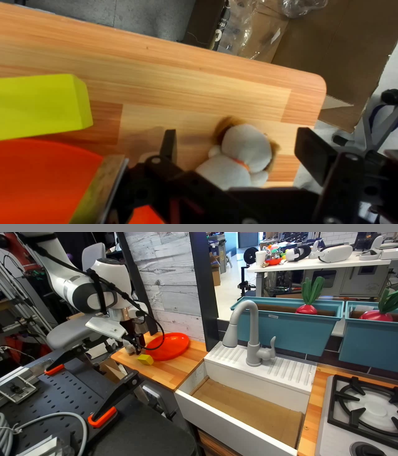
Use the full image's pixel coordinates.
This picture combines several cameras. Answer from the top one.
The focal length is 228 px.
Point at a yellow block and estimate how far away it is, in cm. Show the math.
Position in the image: (38, 106)
Edge pixels: (39, 75), (47, 134)
Apparent size = sqrt((47 - 39)^2 + (134 - 75)^2) = 60 px
Physical size: about 2.8 cm
Depth = focal length * physical size / apparent size = 228 * 2.8 / 60 = 10.6 cm
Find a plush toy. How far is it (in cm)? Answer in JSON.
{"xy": [246, 149], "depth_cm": 17.0}
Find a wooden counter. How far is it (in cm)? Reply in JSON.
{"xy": [186, 80], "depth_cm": 16.2}
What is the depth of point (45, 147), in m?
0.139
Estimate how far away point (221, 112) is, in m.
0.179
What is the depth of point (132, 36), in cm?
14.2
